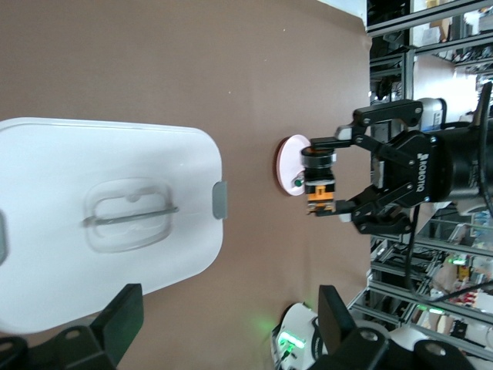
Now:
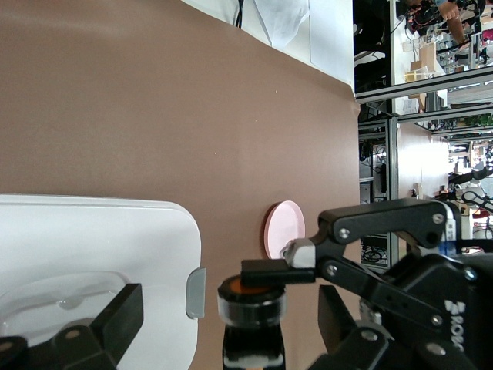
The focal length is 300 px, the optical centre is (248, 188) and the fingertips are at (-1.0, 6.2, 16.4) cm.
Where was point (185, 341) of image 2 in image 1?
[213, 235]
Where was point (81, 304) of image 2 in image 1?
[139, 199]
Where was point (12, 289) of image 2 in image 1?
[96, 185]
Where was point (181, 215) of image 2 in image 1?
[204, 138]
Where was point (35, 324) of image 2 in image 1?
[112, 209]
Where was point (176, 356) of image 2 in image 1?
[207, 245]
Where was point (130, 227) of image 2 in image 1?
[164, 146]
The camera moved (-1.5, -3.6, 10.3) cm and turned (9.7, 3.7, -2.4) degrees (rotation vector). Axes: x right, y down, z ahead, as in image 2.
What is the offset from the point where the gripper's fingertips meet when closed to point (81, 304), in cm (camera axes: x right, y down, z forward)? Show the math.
In image 1: (139, 199)
Lens distortion: small
With the camera's turn undone = (139, 199) rotated by (-9.7, -3.7, 2.4) degrees = (113, 246)
Disparity in y = 246 - 304 = -58 px
Pixels from centre = 246 - 188 = 58 px
Depth = (focal length * move down - pixels from centre * move ahead) / disparity = (300 * (-3.6) - 58 * 10.3) / (-58) = (-1080 - 597.4) / (-58) = -1677.4 / (-58) = 28.9 cm
Right of the camera ~ -16.3 cm
Down from the camera ~ 11.4 cm
From the fingertips = (right, down, depth) - fingertips = (-16.3, 11.4, 28.9) - (-1.0, 6.2, 16.4) = (-15.3, 5.2, 12.5) cm
Between the fingers? no
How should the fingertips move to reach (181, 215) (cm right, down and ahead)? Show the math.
In image 1: (204, 138)
Lens distortion: small
With the camera's turn undone = (204, 138) rotated by (-9.7, -3.7, 2.4) degrees = (186, 187)
Disparity in y = 187 - 215 = -28 px
Pixels from centre = 187 - 188 = -1 px
Depth = (focal length * move down - pixels from centre * move ahead) / disparity = (300 * (-3.6) - (-1) * 10.3) / (-28) = (-1080 - (-10.3)) / (-28) = -1069.7 / (-28) = 38.2 cm
Right of the camera = (x - centre x) * depth / focal length = (181 - 248) * 38.2 / 300 = -8.5 cm
Down from the camera = (y - centre y) * depth / focal length = (215 - 188) * 38.2 / 300 = 3.4 cm
From the fingertips = (right, down, depth) - fingertips = (-8.5, 3.4, 38.2) - (-1.0, 6.2, 16.4) = (-7.5, -2.8, 21.8) cm
Between the fingers? no
